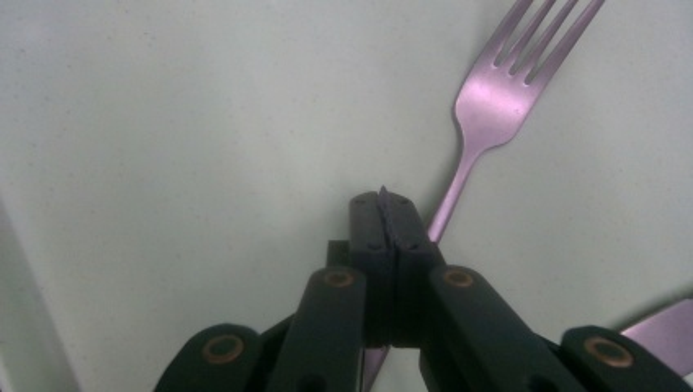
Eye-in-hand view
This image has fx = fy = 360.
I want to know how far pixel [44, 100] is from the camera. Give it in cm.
Estimated at 10.7 cm.
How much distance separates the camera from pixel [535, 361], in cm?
It's 5.0 cm away.
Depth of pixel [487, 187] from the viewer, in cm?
Roughly 11.7 cm.
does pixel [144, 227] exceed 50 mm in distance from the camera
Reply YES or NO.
YES
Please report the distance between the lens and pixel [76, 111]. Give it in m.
Looks like 0.108 m.
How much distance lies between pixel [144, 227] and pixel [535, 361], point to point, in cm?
Straight line: 10.7 cm.
